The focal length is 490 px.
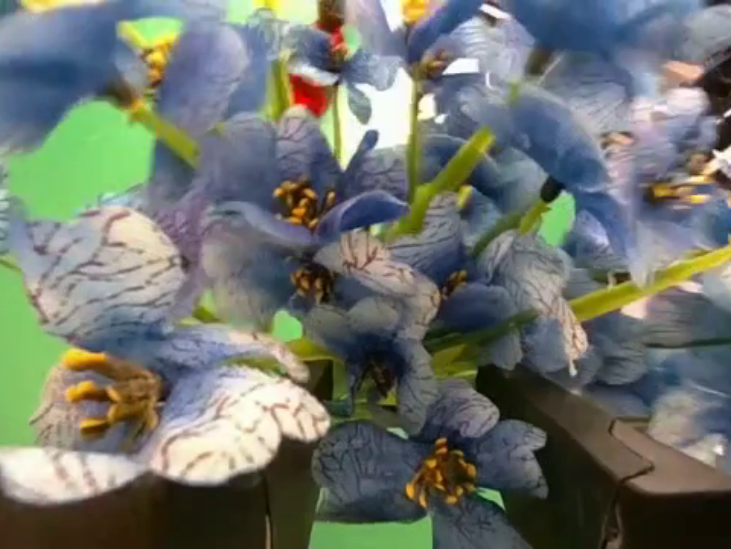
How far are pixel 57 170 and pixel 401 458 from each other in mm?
388

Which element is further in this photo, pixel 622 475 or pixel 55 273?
pixel 55 273

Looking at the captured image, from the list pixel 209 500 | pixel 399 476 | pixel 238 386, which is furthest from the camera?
pixel 399 476

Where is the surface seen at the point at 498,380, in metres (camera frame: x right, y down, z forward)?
(0.024, 0.019, 0.089)

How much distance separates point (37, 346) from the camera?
30.0 cm

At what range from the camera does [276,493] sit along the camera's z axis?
64 mm

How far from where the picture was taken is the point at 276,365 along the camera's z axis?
87mm

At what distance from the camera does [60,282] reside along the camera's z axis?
0.08 m

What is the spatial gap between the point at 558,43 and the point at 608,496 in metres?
0.08

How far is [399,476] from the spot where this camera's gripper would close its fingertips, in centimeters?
2.5

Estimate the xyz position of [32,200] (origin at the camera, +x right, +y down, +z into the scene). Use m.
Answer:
(-0.243, -0.054, 0.352)

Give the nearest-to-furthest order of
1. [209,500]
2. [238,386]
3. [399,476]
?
[209,500] → [238,386] → [399,476]

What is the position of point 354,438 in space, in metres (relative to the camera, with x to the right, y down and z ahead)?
(-0.002, 0.032, 0.096)

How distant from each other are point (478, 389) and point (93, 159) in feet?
1.30

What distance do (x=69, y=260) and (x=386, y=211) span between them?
5.6 cm

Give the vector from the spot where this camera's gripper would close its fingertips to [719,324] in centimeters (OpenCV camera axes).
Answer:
(7.5, -0.9, 0.6)

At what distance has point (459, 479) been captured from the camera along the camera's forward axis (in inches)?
3.50

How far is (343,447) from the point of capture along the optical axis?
9.6cm

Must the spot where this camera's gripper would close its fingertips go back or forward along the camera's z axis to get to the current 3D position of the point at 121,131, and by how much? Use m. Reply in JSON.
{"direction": "forward", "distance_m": 0.304}

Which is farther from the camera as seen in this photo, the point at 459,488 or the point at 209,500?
the point at 459,488

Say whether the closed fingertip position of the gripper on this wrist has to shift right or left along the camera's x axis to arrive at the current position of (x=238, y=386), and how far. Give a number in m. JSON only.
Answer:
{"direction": "left", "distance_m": 0.026}

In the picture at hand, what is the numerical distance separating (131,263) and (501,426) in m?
0.07

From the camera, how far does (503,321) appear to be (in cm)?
9.7

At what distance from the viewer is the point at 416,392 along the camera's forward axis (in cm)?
9.3

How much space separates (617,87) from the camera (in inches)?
3.94
